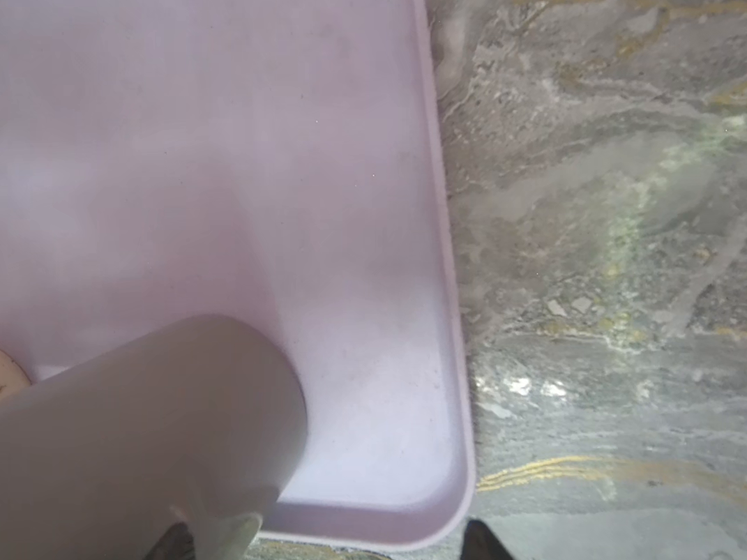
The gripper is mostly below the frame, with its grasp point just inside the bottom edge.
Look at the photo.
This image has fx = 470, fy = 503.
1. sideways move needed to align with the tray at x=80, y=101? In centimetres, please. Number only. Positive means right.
-10
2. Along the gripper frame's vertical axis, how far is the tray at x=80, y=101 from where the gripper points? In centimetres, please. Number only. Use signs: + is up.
6
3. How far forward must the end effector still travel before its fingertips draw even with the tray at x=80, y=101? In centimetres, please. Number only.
14
